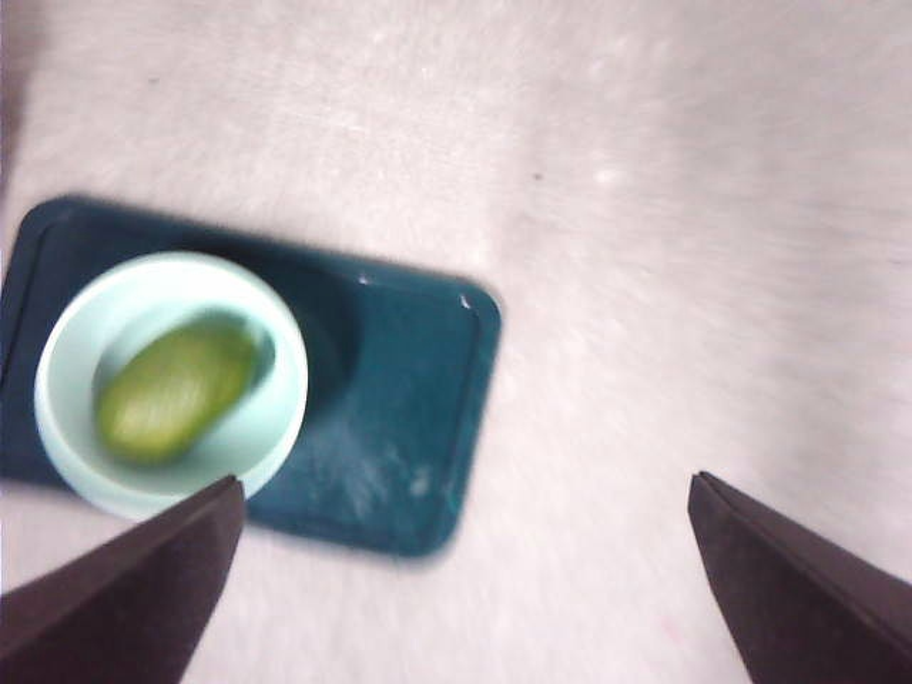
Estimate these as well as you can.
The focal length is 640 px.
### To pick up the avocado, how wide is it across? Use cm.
approx. 4.8 cm

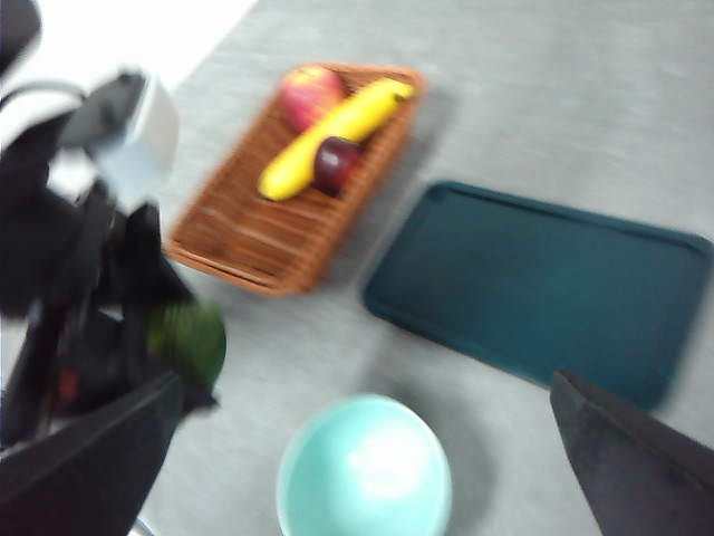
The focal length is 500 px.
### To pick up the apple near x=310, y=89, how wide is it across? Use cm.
approx. 7.6 cm

